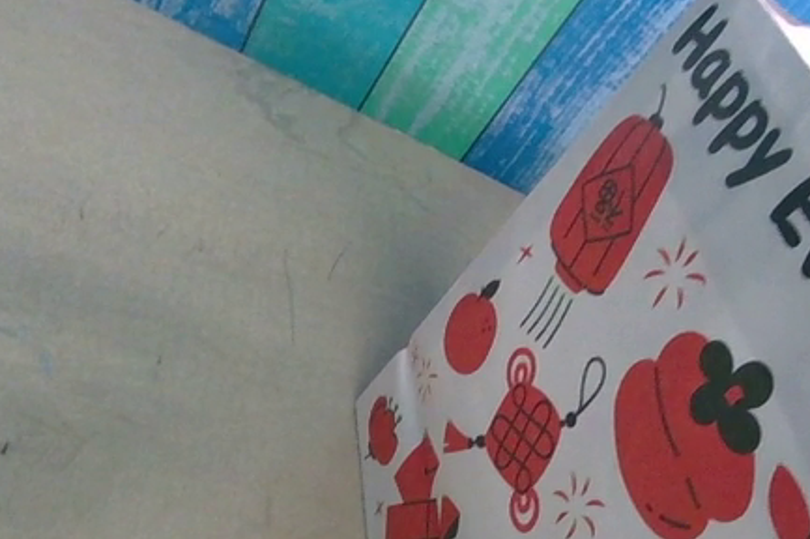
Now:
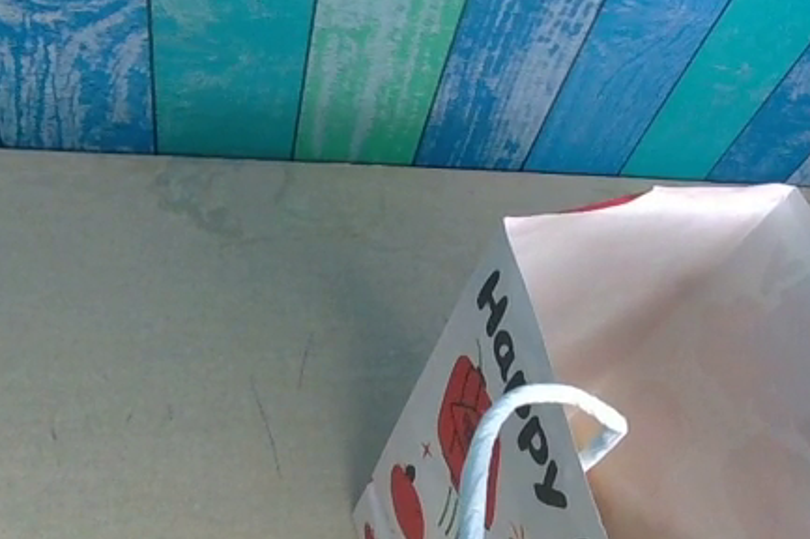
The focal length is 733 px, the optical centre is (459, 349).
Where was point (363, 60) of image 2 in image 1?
[458, 43]
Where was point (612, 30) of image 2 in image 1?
hidden
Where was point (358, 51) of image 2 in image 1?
[457, 32]
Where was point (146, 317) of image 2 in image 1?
[200, 163]
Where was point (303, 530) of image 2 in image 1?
[305, 397]
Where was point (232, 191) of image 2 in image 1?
[303, 109]
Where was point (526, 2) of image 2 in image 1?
[610, 44]
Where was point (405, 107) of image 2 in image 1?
[473, 105]
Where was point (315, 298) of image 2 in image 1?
[357, 218]
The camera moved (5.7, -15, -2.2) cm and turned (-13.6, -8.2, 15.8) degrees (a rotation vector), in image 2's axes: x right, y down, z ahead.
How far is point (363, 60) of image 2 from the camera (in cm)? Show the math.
Match in image 1: (458, 43)
Lens distortion: small
With the camera's turn undone = (458, 43) rotated by (13.6, 8.2, -15.8) degrees = (448, -188)
Shift in y = -188 - 60 = -248 px
Pixels from centre = -188 - 349 = -537 px
Depth = (focal length * move down - pixels from centre * move ahead) / shift = (733 * (-15) - (-537) * (-2.2)) / (-248) = (-10995 - 1181.4) / (-248) = -12176.4 / (-248) = 49.1 cm
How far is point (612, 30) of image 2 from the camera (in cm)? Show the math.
Match in image 1: hidden, so can't triangulate
Estimated depth ≈ 51.3 cm
